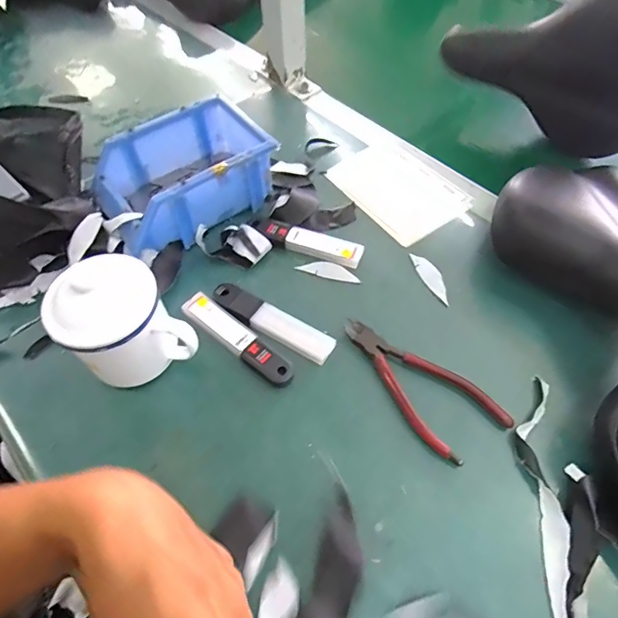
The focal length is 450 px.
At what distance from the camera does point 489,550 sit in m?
0.32

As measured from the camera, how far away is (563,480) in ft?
1.13

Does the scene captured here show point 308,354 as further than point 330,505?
Yes

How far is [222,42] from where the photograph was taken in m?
0.83

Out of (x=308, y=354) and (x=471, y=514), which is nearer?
(x=471, y=514)

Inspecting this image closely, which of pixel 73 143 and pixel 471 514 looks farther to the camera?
pixel 73 143

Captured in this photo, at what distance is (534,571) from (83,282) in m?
0.38

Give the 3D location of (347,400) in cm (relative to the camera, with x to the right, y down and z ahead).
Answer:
(3.3, 7.8, 38.4)

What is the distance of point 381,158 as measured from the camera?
0.57 m

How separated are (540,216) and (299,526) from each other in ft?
1.12

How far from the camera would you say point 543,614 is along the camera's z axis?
0.978 ft

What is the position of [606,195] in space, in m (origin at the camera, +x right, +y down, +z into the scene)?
(0.294, -0.113, 0.446)

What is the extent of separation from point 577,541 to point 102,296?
0.38 meters

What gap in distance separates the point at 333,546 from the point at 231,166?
35.3 cm

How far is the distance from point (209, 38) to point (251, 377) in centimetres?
69.8

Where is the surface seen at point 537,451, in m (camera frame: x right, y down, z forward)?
(0.181, 0.113, 0.358)

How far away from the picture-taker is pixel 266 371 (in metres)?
0.39

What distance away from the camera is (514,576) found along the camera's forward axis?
1.023 ft

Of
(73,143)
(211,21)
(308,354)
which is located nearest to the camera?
(308,354)

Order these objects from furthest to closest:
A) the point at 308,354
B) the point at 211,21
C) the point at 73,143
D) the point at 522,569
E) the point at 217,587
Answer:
the point at 211,21
the point at 73,143
the point at 308,354
the point at 522,569
the point at 217,587

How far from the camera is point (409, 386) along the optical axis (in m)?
0.39

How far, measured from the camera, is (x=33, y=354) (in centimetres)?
42.2

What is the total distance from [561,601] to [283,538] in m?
0.19
